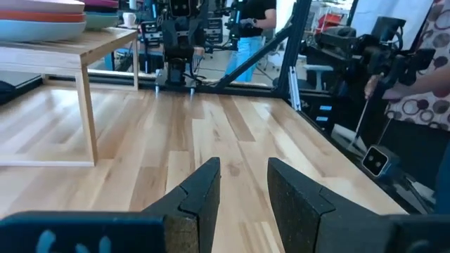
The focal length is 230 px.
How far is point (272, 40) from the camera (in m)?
0.720
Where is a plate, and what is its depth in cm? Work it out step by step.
Position in the image: (19, 31)
Edge pixels: (42, 22), (42, 41)
Size in pixels = 41 - 22 = 19 px
Actual size ≈ 2.4 cm
Distance = focal length · actual size / size in pixels = 230 · 2.4 / 19 = 29.1 cm
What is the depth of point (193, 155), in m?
0.414
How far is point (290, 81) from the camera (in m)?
0.764
